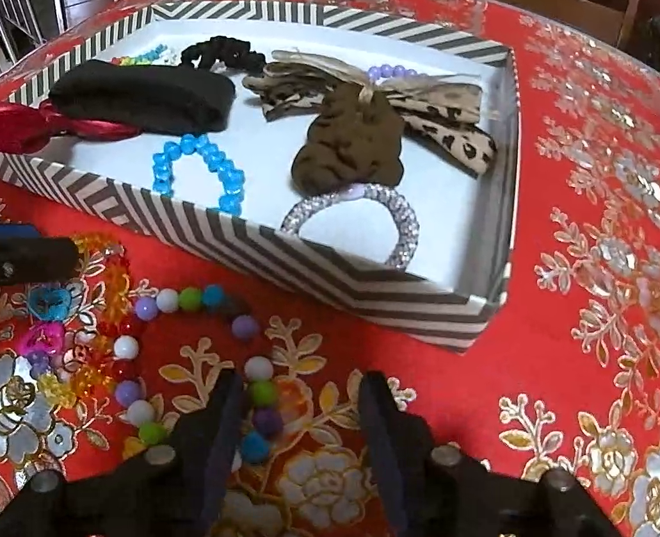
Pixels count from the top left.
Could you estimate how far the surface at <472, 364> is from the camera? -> 13.4cm
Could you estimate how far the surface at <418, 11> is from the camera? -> 36.4cm
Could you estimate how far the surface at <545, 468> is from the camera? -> 11.0cm
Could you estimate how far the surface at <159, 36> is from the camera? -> 31.3cm
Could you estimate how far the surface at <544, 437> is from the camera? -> 11.7cm
